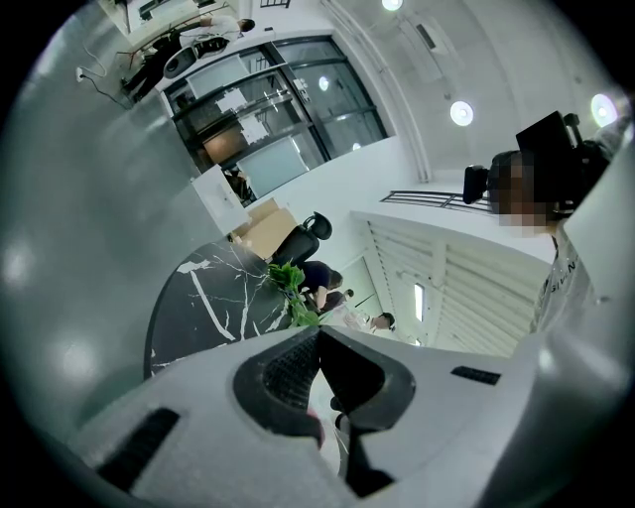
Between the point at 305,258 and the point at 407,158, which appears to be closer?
the point at 305,258

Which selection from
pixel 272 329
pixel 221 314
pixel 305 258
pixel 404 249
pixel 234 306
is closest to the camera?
pixel 221 314

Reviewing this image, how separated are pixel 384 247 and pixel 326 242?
139.2 cm

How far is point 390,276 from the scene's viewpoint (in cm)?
384.8

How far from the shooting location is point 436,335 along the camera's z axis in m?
2.910

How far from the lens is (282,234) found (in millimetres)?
2699

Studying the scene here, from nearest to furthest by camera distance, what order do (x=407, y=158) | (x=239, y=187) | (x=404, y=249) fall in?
(x=239, y=187) → (x=404, y=249) → (x=407, y=158)

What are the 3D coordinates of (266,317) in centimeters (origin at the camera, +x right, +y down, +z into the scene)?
(-10.3, 13.0, 27.8)

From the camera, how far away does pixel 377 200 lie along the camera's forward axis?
339.2 cm

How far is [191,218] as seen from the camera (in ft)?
4.760

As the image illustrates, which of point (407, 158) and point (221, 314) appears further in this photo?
point (407, 158)

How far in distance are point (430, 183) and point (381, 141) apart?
5.419 ft

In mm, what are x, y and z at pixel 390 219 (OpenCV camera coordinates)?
(1183, -548, 2280)

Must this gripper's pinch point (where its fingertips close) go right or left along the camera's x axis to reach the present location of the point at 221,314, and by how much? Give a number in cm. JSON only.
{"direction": "left", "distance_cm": 13.2}

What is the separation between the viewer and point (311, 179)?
2.778 m

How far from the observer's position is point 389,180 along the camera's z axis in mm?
3319

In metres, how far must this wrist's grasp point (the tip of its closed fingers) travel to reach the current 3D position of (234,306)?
0.167

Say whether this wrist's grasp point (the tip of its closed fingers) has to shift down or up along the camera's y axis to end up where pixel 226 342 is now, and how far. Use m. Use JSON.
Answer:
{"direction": "down", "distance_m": 0.049}

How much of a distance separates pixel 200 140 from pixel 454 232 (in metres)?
4.453

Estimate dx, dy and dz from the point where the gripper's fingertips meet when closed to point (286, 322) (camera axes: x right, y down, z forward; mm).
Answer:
(-89, 125, 248)

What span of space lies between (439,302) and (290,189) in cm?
356.5

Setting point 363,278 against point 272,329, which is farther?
point 363,278

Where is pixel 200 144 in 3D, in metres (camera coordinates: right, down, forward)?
(-2.347, -2.189, 2.143)

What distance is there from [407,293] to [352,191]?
9.325ft

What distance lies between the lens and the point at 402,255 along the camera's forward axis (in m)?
2.897

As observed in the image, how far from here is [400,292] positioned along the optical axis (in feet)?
12.404

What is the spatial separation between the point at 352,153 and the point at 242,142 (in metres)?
2.313
